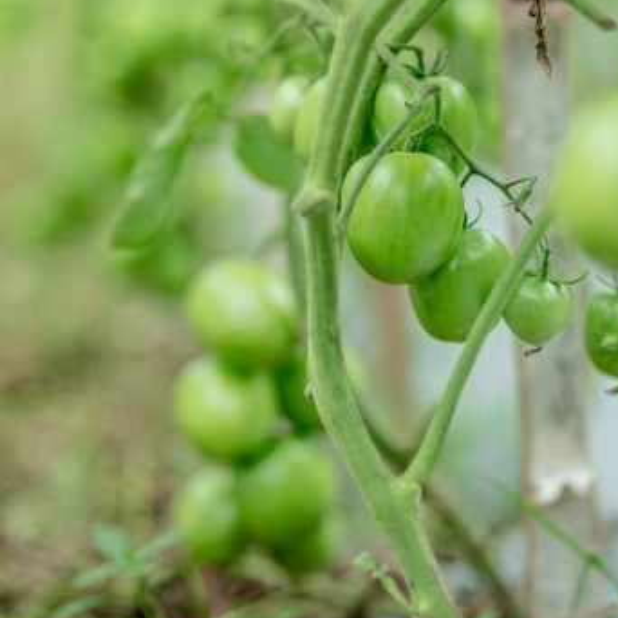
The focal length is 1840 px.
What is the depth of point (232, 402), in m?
0.936
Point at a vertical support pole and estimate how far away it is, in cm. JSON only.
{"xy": [557, 358], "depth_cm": 80.1}
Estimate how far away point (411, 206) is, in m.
0.572
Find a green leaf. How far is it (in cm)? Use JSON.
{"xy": [159, 176], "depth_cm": 81.4}
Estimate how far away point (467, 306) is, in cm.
60.2
